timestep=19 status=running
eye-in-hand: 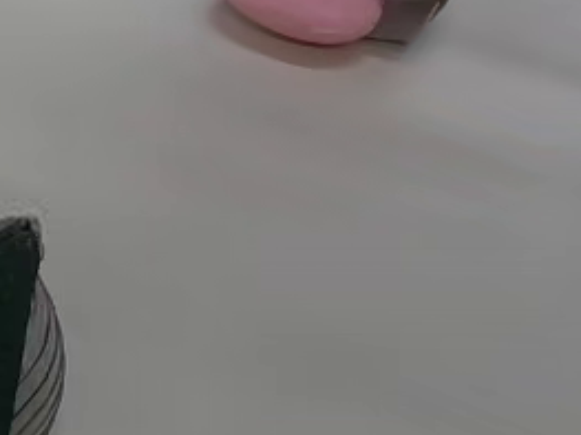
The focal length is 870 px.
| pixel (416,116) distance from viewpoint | 23.3 centimetres. |
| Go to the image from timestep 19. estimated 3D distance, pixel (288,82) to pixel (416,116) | 3.6 centimetres. |
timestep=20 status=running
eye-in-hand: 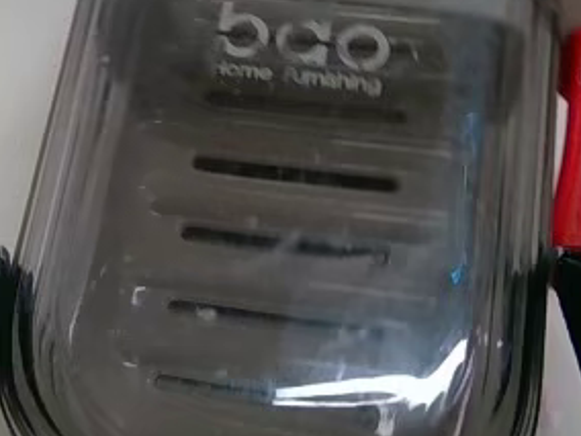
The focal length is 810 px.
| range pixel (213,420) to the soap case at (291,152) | 3.2 centimetres. |
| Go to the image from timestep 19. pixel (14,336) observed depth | 9.0 centimetres. |
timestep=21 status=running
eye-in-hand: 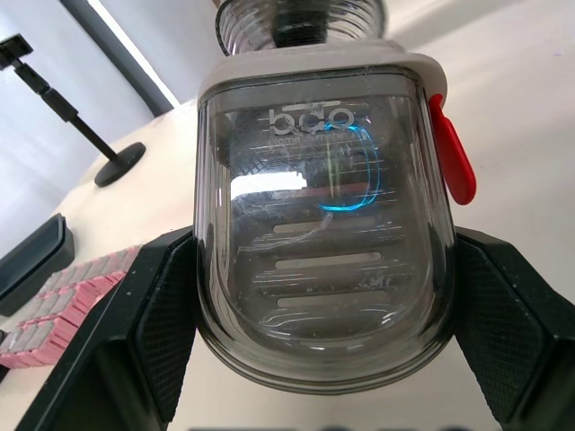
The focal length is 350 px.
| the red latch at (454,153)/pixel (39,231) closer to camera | The red latch at (454,153). |
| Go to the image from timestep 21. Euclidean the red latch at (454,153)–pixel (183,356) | 8.8 centimetres. |
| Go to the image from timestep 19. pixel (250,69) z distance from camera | 23.8 centimetres. |
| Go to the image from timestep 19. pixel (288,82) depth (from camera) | 23.6 centimetres. |
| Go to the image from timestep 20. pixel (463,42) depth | 10.0 centimetres. |
